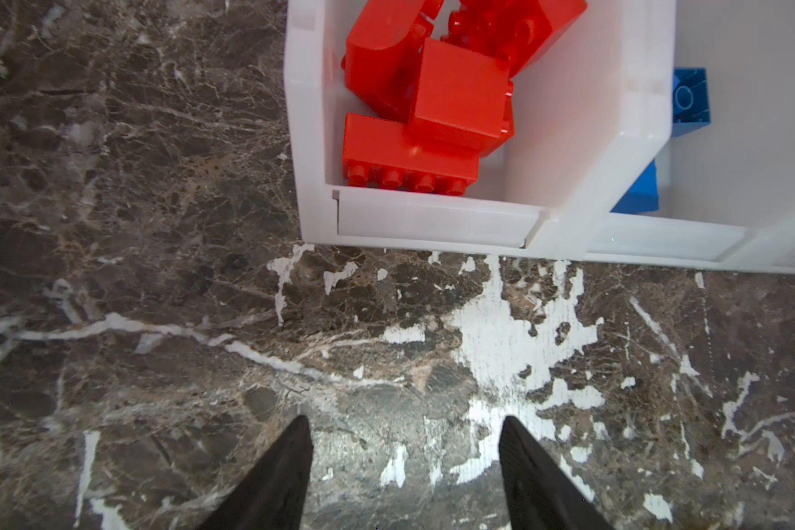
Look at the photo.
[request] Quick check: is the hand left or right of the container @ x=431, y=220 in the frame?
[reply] left
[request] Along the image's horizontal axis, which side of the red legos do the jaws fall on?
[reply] left
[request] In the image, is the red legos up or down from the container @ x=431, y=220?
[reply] up
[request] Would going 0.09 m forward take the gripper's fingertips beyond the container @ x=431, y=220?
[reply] yes
